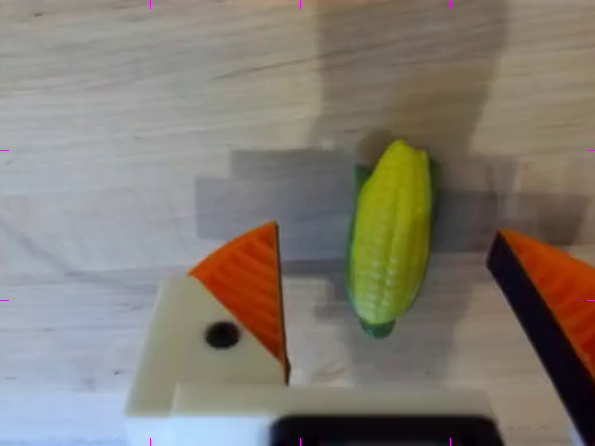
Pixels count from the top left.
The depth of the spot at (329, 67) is 7.1 inches.
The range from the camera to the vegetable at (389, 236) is 7.3 inches.
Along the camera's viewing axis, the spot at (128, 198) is 8.3 inches out.
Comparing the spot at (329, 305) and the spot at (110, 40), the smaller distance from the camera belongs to the spot at (110, 40).
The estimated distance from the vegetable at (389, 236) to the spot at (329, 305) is 2.8 inches.
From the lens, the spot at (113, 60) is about 7.0 inches away.
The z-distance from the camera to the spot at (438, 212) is 8.4 inches.
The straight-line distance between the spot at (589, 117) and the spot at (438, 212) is 2.8 inches.
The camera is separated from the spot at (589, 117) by 7.6 inches.
